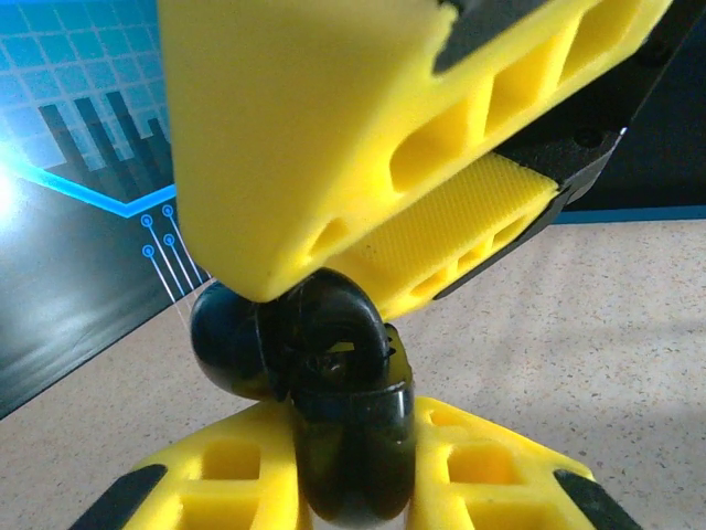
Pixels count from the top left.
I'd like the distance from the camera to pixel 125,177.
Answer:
58.1 centimetres, roughly.
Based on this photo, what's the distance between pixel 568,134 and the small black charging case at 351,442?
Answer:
8.1 centimetres or so.
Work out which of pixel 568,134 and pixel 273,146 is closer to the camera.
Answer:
Looks like pixel 273,146.
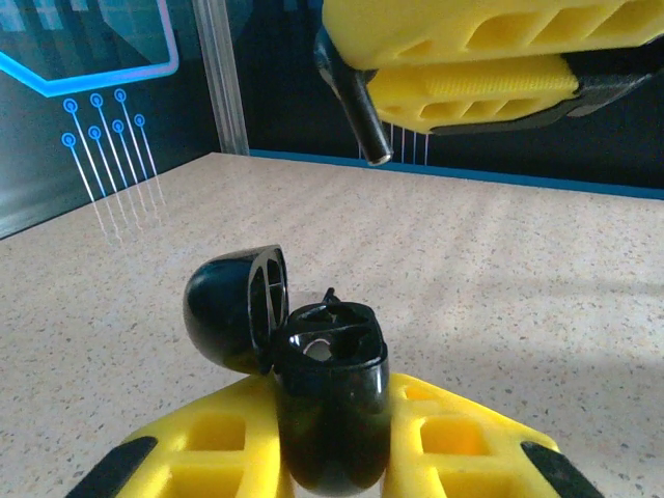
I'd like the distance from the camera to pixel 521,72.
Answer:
9.9 centimetres, roughly.
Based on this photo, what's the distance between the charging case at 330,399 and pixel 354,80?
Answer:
6.1 centimetres or so.
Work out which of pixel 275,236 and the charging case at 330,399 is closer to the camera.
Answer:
Looks like the charging case at 330,399.
